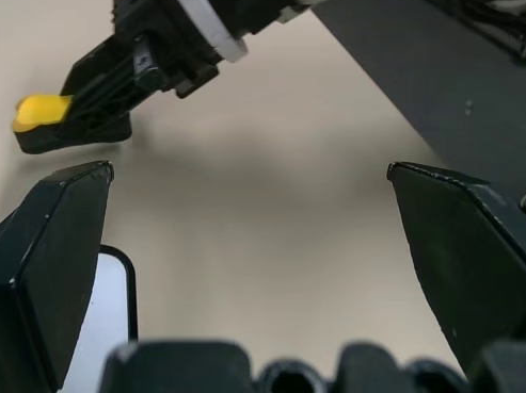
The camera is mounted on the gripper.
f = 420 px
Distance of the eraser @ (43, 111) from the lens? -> 24.4 cm
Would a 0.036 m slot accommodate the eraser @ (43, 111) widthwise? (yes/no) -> yes
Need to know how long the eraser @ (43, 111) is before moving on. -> 3.4 cm
